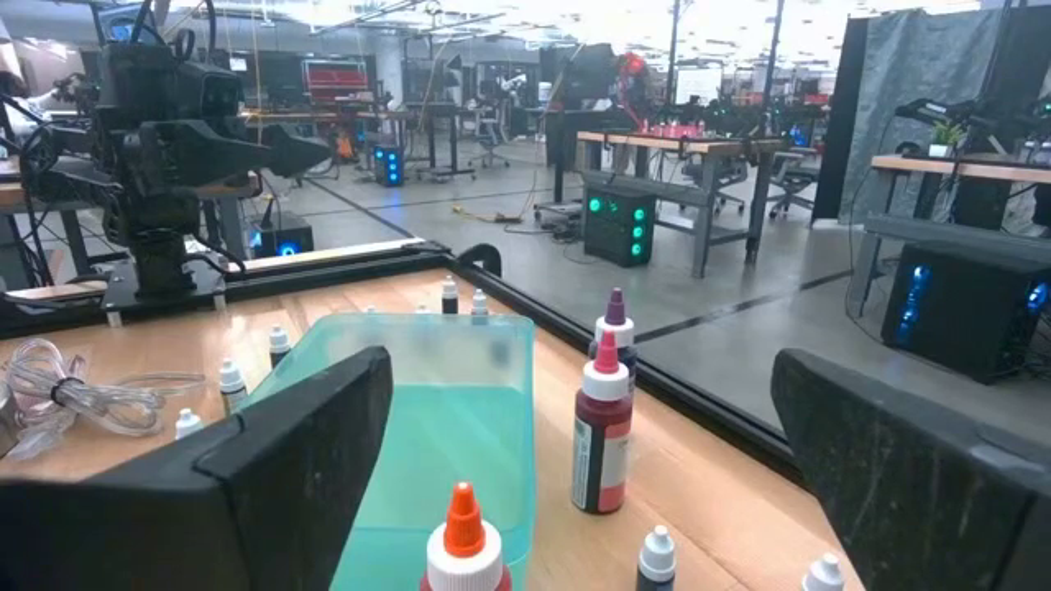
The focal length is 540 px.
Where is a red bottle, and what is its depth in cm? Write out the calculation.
Position in the image: (603, 429)
Edge pixels: (575, 420), (631, 424)
Apparent size = √((631 − 575)² + (424 − 420)²) = 56 px
True size ≈ 3.3 cm
Distance = focal length × true size ÷ apparent size = 540 × 3.3 ÷ 56 = 31.8 cm
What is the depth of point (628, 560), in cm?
31.5
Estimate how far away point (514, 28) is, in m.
4.741
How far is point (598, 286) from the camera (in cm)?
310.5
